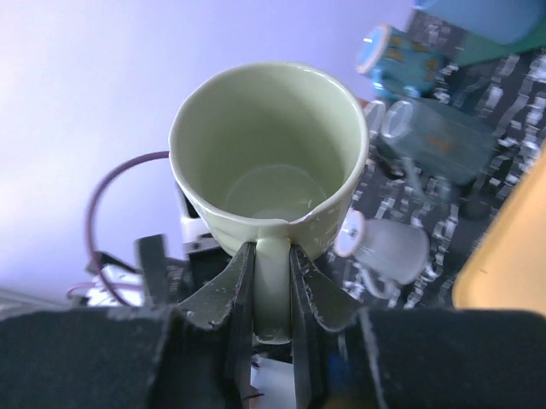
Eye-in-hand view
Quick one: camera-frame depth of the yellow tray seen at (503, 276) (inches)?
12.6
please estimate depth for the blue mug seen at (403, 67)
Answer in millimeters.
533
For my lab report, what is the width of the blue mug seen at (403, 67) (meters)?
0.138
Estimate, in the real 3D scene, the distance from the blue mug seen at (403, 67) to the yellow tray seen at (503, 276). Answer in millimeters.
362
